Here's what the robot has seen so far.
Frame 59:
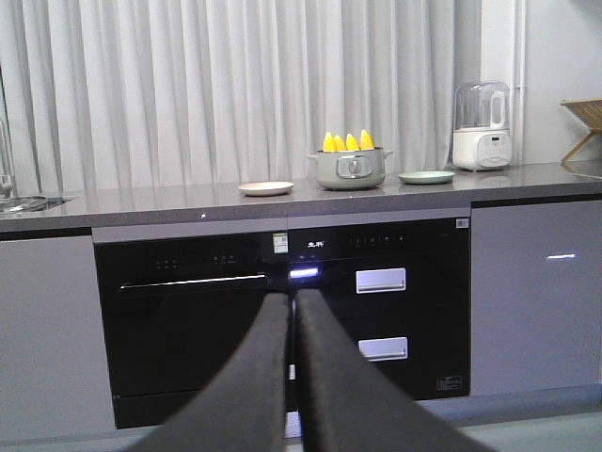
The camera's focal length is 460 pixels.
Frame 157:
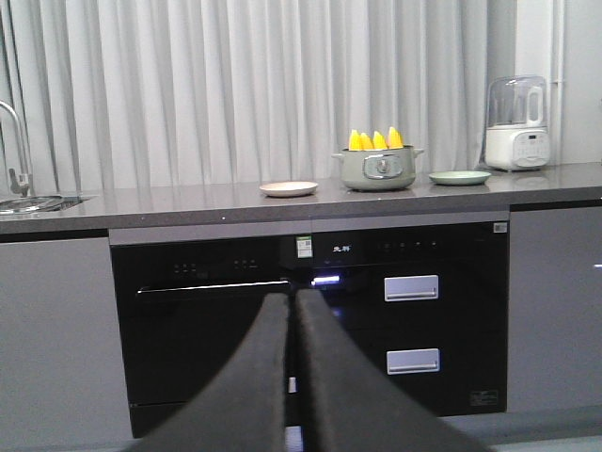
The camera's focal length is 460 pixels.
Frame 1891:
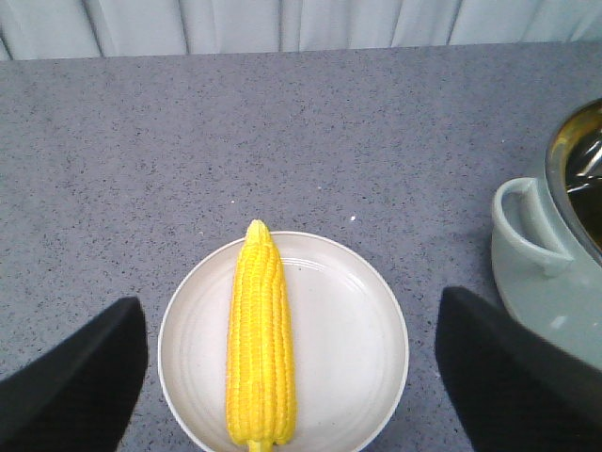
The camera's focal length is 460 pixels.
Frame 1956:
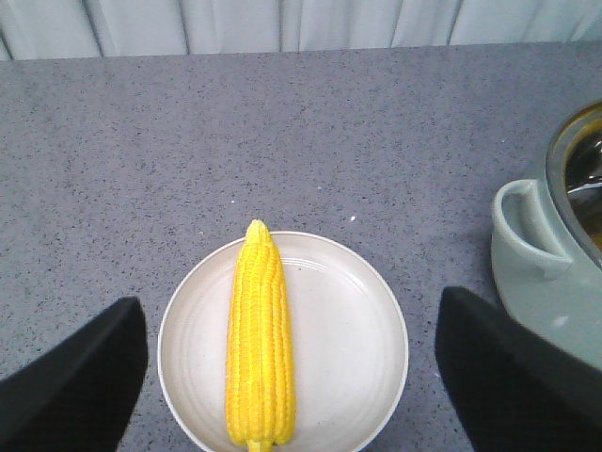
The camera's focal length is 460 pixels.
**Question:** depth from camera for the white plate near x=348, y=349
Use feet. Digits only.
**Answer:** 1.3

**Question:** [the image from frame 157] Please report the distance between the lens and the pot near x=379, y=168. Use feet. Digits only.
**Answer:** 4.7

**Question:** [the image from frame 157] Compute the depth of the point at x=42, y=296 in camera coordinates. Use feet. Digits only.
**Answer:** 4.4

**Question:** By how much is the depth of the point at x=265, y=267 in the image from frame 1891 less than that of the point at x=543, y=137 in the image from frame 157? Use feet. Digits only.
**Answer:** 4.5

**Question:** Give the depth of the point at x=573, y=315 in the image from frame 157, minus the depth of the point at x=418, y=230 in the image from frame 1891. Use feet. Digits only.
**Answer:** 3.2

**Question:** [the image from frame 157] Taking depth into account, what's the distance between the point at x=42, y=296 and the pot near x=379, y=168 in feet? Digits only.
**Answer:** 3.4

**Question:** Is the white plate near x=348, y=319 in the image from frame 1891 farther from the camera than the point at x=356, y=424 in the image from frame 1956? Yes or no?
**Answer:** yes

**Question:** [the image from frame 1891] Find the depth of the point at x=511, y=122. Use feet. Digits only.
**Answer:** 1.9

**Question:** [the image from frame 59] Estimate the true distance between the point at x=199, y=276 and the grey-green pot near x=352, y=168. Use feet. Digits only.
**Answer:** 2.0

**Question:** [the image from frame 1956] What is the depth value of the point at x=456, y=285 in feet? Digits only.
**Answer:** 1.4

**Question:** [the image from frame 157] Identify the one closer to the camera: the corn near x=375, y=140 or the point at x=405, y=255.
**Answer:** point at x=405, y=255

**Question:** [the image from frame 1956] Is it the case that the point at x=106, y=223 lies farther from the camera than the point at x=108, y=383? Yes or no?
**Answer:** yes

